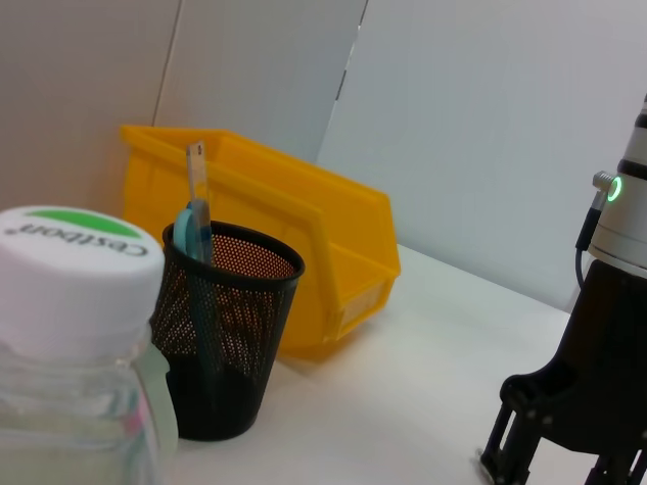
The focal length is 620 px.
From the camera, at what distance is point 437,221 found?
867 mm

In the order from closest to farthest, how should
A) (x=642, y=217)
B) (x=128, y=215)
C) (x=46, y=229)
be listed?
(x=46, y=229), (x=642, y=217), (x=128, y=215)

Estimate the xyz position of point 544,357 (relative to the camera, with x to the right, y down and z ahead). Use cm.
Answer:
(22.1, 11.6, 63.1)

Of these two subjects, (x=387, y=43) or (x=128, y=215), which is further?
(x=387, y=43)

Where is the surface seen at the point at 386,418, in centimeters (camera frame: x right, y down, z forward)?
(4.4, 12.2, 43.3)

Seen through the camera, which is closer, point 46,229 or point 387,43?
point 46,229

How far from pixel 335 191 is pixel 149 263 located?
44.8 centimetres

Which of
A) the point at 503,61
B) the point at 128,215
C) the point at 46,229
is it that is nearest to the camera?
the point at 46,229

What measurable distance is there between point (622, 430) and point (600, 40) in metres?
0.585

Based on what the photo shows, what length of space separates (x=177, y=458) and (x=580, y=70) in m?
0.673

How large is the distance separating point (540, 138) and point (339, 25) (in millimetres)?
295

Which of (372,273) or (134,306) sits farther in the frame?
(372,273)

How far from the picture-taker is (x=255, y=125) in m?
0.713

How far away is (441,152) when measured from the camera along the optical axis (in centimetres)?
85.0

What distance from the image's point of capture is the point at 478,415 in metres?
0.477

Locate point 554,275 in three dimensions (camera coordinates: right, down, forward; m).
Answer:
(0.300, 0.043, 0.818)

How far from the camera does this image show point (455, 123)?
0.837 metres

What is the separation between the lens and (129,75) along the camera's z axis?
0.503 meters

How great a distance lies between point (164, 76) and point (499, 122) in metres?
0.458

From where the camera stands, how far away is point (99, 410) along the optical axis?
0.121 meters

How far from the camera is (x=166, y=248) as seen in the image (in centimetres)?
33.3

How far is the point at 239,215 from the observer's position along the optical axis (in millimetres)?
457

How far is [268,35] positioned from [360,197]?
235 millimetres
